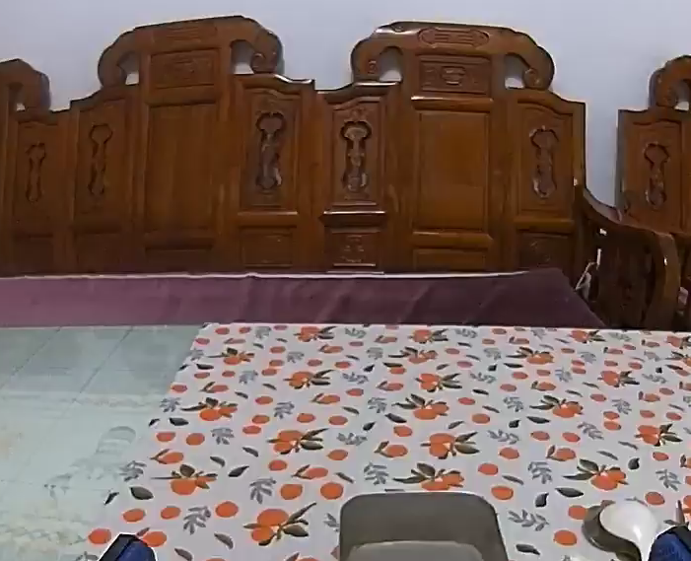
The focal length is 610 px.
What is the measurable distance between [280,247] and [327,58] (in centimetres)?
52.1

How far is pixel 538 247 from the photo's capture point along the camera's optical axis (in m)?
1.51

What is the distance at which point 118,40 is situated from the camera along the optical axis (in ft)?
5.03

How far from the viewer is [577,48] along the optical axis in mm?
1478

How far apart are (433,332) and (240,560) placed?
1.673ft

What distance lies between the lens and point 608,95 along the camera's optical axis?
150.0 cm

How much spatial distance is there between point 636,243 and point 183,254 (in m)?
1.10

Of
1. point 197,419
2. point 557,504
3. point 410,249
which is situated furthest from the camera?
point 410,249

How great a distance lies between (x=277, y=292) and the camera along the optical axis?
1.39 metres

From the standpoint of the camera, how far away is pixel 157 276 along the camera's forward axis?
60.03 inches

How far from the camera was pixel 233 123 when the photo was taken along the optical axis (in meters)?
1.55

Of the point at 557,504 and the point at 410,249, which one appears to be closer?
the point at 557,504

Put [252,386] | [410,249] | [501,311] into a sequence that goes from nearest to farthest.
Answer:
1. [252,386]
2. [501,311]
3. [410,249]

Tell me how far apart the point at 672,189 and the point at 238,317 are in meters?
1.19

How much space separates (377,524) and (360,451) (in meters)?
0.14

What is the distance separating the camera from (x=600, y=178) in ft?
5.11

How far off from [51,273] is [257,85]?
0.78 metres

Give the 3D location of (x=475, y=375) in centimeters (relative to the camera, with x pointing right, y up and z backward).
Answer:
(16.9, -12.2, -76.8)

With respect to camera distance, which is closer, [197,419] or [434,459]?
[434,459]

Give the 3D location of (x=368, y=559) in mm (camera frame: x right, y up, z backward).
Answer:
(16, -226, -457)

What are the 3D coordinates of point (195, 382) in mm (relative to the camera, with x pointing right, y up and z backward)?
(-194, -126, -757)

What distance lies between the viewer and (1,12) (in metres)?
1.54

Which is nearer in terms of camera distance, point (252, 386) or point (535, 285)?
point (252, 386)
